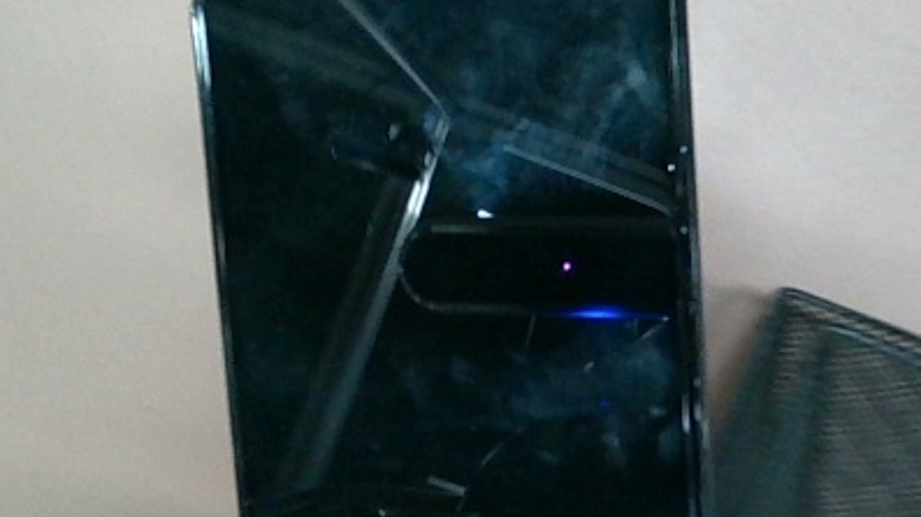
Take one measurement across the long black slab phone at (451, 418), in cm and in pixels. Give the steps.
Physical span ≈ 6.7 cm
Opposite edges: (232, 431), (702, 404)
Span in pixels = √((702 − 232)² + (431 − 404)²) = 471 px
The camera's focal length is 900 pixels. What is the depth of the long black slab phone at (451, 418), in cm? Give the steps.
Depth = focal length × physical span / span in pixels = 900 × 6.7 / 471 = 12.8 cm
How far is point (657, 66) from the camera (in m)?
0.118
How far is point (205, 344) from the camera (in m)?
0.329
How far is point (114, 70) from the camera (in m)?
0.309
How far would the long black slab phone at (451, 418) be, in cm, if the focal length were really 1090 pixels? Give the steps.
Depth = focal length × physical span / span in pixels = 1090 × 6.7 / 471 = 15.5 cm
